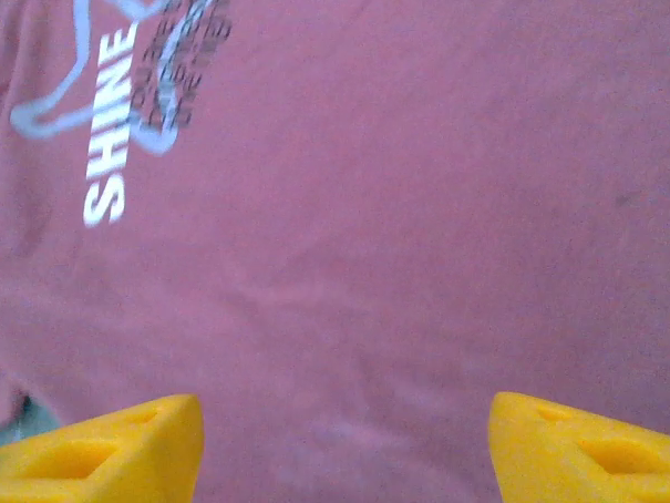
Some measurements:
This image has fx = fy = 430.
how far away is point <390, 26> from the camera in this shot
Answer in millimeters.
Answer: 218 mm
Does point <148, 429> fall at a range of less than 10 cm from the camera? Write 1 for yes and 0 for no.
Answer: 1
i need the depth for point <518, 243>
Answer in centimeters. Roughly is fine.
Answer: 17 cm
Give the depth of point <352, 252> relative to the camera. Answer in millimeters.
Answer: 191 mm
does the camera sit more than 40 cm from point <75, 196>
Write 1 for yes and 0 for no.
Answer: 0
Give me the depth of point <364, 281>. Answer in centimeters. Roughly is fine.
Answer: 18 cm
